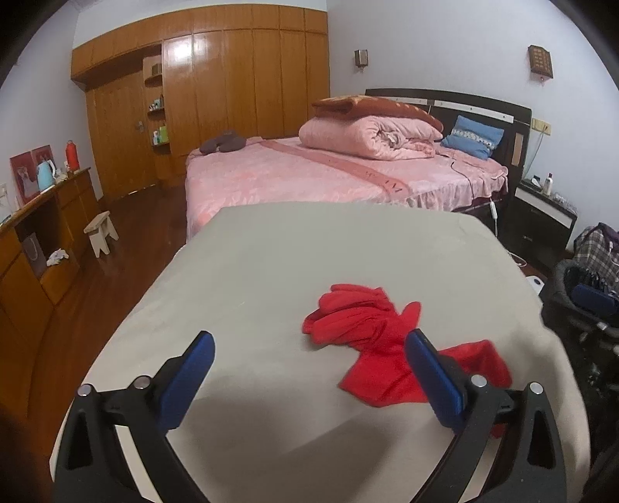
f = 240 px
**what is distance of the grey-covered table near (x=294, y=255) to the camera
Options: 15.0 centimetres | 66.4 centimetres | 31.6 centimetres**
31.6 centimetres

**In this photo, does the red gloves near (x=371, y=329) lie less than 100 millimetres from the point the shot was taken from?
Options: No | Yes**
No

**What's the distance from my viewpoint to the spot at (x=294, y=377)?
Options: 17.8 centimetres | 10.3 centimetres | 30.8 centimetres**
17.8 centimetres

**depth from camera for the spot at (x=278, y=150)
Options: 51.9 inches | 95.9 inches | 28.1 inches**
51.9 inches

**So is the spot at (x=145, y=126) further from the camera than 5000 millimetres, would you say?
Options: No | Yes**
No

